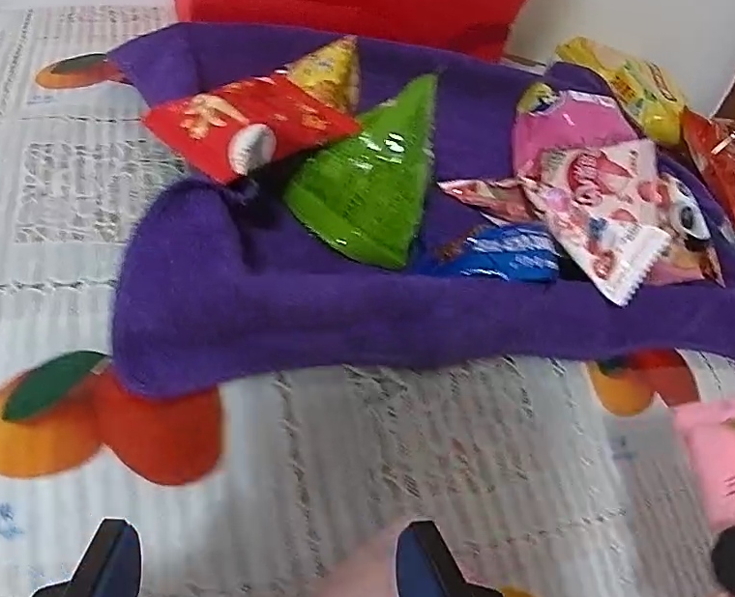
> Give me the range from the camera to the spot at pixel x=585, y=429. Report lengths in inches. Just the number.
9.3
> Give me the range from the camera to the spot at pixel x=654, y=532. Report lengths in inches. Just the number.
8.5
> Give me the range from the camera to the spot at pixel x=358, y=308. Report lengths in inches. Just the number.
7.9
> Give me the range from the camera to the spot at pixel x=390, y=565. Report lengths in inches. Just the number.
6.4
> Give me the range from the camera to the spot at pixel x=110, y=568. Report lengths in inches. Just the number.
3.5
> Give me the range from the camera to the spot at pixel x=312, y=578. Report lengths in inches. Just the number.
6.4
